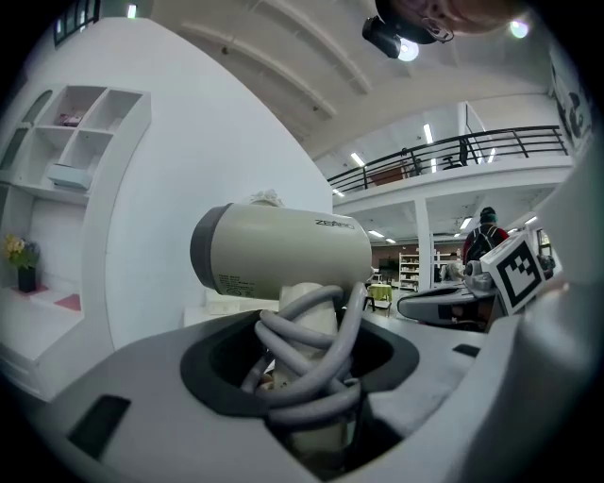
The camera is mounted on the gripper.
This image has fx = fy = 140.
| sensor-to-surface at (265, 162) distance | 1.1m |
| pixel of the hair dryer | (284, 249) |
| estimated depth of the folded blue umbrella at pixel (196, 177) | not found |
| straight-line distance the surface at (399, 179) to the surface at (241, 198) | 3.6m |
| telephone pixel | not in the image |
